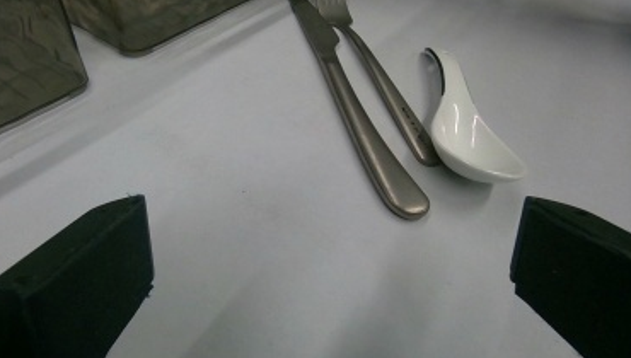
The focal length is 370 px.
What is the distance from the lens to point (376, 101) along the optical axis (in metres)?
0.212

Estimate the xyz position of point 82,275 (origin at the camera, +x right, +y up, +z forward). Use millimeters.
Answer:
(-38, -16, 58)

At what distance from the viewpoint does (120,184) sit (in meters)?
0.148

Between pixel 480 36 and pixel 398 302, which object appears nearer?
pixel 398 302

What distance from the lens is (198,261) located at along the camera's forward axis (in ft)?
0.436

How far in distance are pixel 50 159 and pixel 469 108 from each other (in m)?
0.205

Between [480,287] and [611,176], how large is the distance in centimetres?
11.9

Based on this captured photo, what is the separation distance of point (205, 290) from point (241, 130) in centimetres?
8.3

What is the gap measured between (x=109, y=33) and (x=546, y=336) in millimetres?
247

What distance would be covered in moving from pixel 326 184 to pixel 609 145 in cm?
17.7

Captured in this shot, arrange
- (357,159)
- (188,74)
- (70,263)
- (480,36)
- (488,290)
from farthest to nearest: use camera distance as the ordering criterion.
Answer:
(480,36)
(188,74)
(357,159)
(488,290)
(70,263)

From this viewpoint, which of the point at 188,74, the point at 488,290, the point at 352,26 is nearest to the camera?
the point at 488,290

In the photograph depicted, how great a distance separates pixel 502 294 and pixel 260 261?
95mm

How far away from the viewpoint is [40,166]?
14.7 cm

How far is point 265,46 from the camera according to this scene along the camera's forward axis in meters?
0.232

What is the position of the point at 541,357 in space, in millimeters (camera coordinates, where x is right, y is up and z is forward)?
(80, -63, 133)

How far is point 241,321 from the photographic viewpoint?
12.2cm

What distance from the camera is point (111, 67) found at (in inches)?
7.66

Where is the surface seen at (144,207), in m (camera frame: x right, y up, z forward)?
(-0.036, -0.006, 0.076)

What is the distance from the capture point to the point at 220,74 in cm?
20.6

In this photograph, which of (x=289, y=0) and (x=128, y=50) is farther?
(x=289, y=0)

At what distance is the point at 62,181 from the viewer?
0.144 metres

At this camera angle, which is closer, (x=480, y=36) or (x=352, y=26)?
(x=352, y=26)
